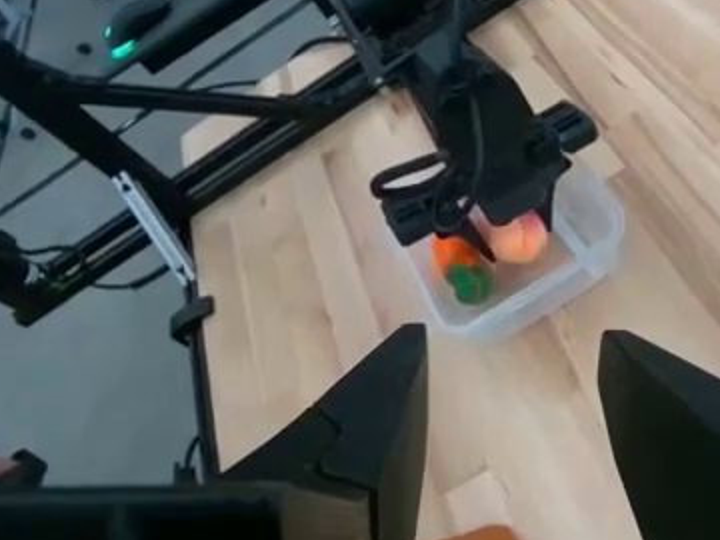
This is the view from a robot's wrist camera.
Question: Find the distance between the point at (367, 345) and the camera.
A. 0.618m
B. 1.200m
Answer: A

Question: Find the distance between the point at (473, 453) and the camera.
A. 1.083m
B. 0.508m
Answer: B

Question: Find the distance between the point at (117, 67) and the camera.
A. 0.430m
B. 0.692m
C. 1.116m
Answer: C

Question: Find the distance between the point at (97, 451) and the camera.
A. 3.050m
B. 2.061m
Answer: B

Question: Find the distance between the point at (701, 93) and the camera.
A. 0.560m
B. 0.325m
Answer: A

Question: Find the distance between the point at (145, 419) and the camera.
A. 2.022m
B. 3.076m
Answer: A

